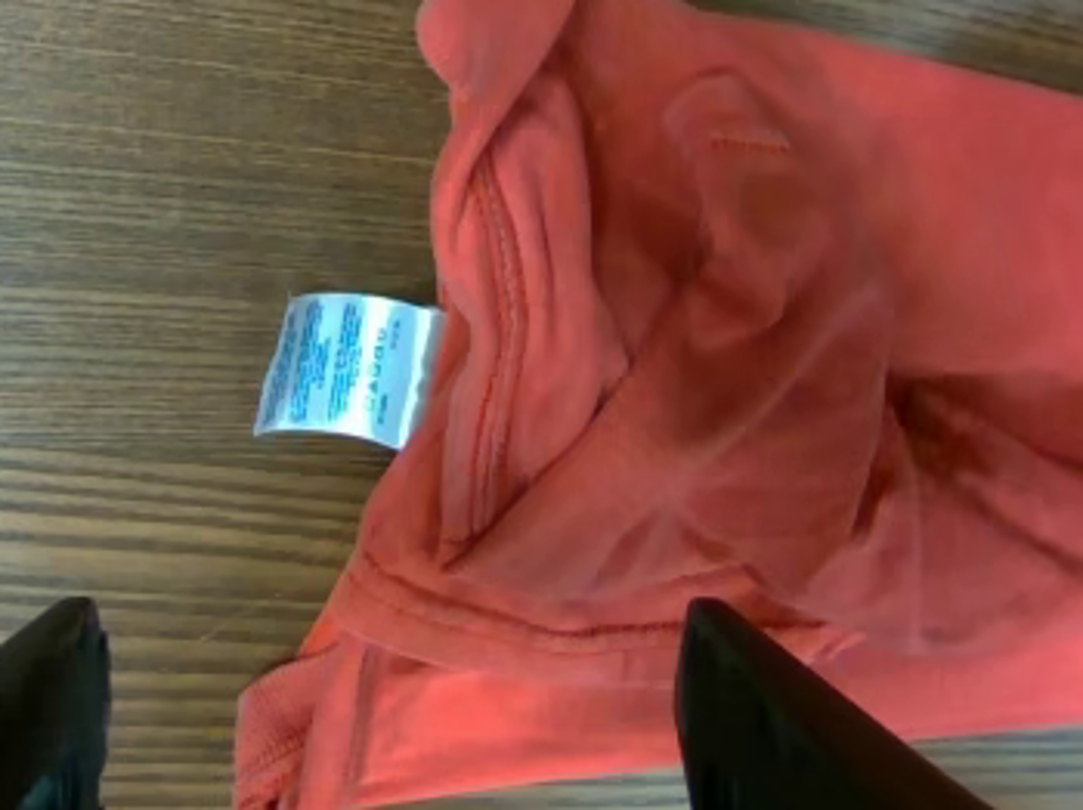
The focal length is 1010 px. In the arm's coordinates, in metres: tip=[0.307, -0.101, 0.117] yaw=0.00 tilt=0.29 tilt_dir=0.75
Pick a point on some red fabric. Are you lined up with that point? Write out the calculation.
Red fabric: pixel (877, 384)
Where the gripper would land: (268, 298)
Gap right in the picture ~ 0.132 m
Gap up in the picture ~ -0.018 m
Picture right, in the arm's axes = (cos(yaw), sin(yaw)) = (cos(0.00), sin(0.00)) = (1.000, 0.000)
Picture up, in the arm's axes = (-sin(yaw), cos(yaw)) = (0.000, 1.000)
Move = gap right * picture right + gap up * picture up = 0.132 * (1.000, 0.000) + (-0.018) * (0.000, 1.000) = (0.132, -0.018) m
New position = tip + move = (0.307, -0.101) + (0.132, -0.018) = (0.439, -0.119) m
Length of the move = sqrt(0.132**2 + (-0.018)**2) = 0.133 m
Lined up (within 0.02 m)? 0.133 >= 0.02, so no
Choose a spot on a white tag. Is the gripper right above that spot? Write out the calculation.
White tag: pixel (360, 338)
Where the gripper would land: (268, 298)
Gap right in the picture ~ 0.019 m
Gap up in the picture ~ -0.009 m
Picture right, in the arm's axes = (cos(yaw), sin(yaw)) = (cos(0.00), sin(0.00)) = (1.000, 0.000)
Picture up, in the arm's axes = (-sin(yaw), cos(yaw)) = (0.000, 1.000)
Move = gap right * picture right + gap up * picture up = 0.019 * (1.000, 0.000) + (-0.009) * (0.000, 1.000) = (0.019, -0.009) m
New position = tip + move = (0.307, -0.101) + (0.019, -0.009) = (0.326, -0.110) m
Length of the move = sqrt(0.019**2 + (-0.009)**2) = 0.021 m
Lined up (within 0.02 m)? 0.021 >= 0.02, so no
